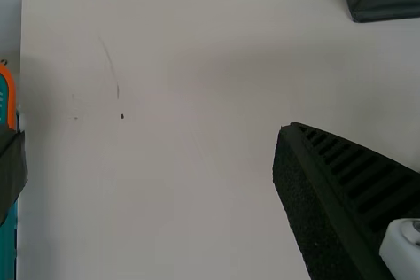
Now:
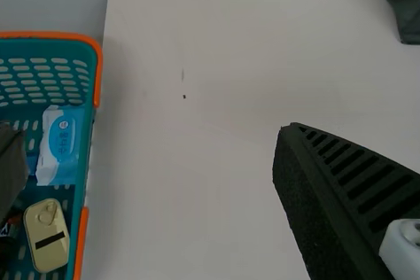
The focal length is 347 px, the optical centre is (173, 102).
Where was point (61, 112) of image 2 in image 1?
out of view
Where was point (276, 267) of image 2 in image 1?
out of view
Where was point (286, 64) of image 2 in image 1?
[234, 61]
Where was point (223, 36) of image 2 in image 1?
[160, 38]
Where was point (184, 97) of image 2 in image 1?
[122, 116]
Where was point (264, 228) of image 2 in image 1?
[228, 258]
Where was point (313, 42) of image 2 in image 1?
[260, 33]
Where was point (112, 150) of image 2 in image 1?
[43, 193]
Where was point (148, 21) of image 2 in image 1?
[72, 30]
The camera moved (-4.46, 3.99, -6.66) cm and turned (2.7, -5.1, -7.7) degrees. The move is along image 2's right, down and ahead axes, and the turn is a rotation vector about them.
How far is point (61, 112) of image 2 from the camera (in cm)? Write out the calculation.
Same point in image 1: out of view, so can't triangulate
Estimated depth ≈ 59.3 cm
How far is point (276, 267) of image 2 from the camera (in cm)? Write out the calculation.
Same point in image 1: out of view, so can't triangulate
Estimated depth ≈ 40.4 cm
